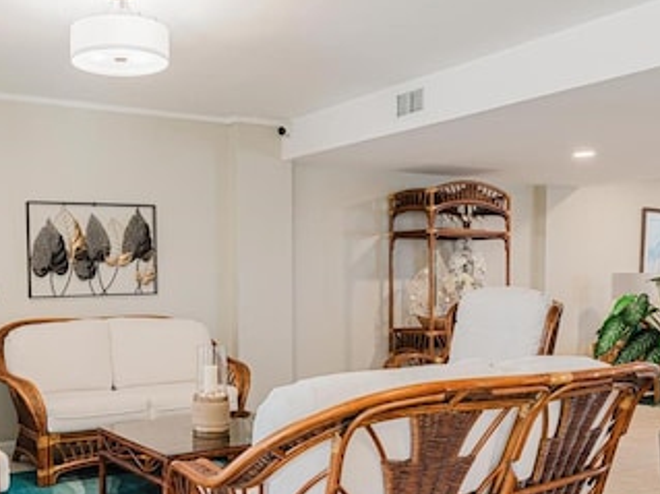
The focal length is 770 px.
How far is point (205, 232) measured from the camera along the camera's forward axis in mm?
6103

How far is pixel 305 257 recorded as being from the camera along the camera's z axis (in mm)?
6693

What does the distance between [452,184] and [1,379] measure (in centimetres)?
426

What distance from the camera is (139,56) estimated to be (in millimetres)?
3353

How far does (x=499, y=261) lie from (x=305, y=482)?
20.6ft

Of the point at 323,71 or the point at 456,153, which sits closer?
the point at 323,71

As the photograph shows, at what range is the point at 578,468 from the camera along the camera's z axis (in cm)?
262

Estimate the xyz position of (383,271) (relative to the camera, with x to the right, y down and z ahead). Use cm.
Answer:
(47, 24, 727)

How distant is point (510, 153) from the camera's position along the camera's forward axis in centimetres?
644

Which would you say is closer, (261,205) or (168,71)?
(168,71)

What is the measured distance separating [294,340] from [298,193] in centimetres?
125

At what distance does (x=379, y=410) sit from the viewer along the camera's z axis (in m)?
1.88

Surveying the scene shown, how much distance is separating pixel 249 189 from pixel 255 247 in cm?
46

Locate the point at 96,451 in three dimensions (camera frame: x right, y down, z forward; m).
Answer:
(-1.42, 1.25, 4.49)

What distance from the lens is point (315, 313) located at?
6739 millimetres

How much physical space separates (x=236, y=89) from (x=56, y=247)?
5.50 feet

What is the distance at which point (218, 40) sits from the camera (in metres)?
4.21

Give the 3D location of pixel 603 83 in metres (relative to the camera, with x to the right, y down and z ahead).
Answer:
(1.34, -0.80, 4.23)

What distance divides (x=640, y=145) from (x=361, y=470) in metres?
4.82

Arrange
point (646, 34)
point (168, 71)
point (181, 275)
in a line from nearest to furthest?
point (646, 34) < point (168, 71) < point (181, 275)

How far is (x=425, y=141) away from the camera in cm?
574

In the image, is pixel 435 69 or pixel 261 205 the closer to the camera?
pixel 435 69

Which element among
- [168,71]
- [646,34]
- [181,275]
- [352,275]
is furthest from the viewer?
[352,275]
